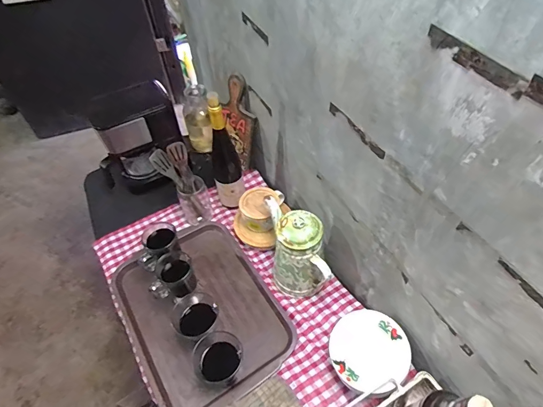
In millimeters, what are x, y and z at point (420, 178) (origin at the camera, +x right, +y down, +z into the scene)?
(211, -36, 506)

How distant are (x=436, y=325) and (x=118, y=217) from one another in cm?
85.8

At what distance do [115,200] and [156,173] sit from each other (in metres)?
0.130

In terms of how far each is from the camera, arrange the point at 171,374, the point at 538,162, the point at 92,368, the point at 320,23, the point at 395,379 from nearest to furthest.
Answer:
the point at 538,162 < the point at 320,23 < the point at 395,379 < the point at 171,374 < the point at 92,368

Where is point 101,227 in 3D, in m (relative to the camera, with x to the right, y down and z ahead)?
(-0.469, 0.066, 1.043)

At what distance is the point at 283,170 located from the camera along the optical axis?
985mm

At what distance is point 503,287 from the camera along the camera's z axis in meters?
0.445

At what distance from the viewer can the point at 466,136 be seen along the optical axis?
405 mm

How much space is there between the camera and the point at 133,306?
33.03 inches

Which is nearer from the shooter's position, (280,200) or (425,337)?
(425,337)

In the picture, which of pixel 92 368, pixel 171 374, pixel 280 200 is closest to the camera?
pixel 171 374

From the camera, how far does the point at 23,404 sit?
51.31 inches

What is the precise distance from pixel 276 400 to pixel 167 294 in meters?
0.313

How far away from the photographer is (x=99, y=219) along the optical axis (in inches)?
40.86

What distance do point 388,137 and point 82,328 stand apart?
1.429 m

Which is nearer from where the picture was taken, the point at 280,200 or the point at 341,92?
the point at 341,92

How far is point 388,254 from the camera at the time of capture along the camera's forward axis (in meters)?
0.669

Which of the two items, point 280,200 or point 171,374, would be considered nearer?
point 171,374

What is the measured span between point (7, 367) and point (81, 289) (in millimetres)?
344

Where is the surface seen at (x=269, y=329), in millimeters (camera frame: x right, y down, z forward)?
(-3, 280, 816)

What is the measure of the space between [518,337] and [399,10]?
434mm

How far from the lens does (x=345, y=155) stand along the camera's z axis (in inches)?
26.23

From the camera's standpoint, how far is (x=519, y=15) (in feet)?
0.996
